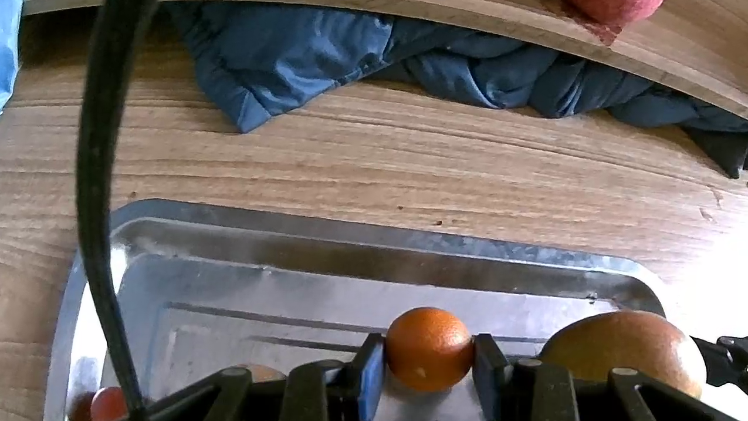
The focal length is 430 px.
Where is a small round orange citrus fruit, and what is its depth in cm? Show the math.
Location: (429, 349)
Edge pixels: (429, 307), (429, 393)
Size in pixels = 393 - 307 = 86 px
Real size ≈ 2.9 cm
Depth = focal length × real size / size in pixels = 430 × 2.9 / 86 = 14.5 cm
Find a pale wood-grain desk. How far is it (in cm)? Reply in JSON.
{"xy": [483, 161], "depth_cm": 24.5}
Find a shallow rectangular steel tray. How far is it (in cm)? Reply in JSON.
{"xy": [366, 238], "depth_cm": 19.0}
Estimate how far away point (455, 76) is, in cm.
24.6
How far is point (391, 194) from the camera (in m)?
0.222
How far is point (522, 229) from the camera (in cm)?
23.1
